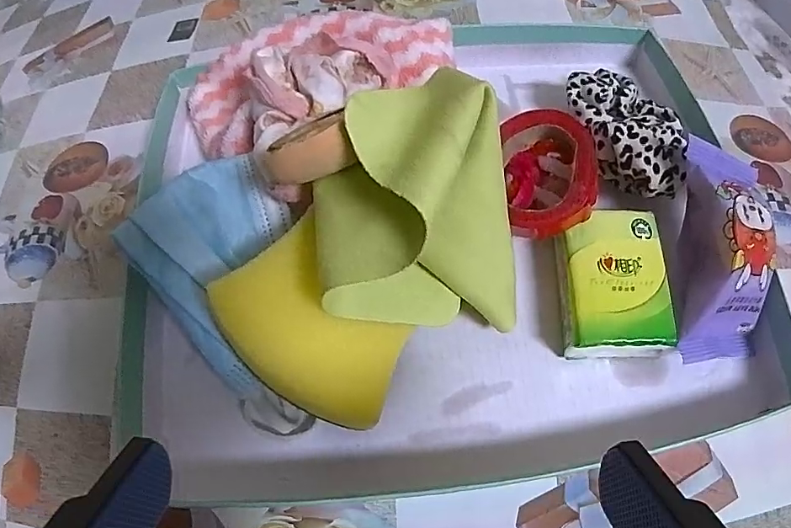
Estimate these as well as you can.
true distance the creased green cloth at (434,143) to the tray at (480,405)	4 in
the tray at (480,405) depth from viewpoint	8 in
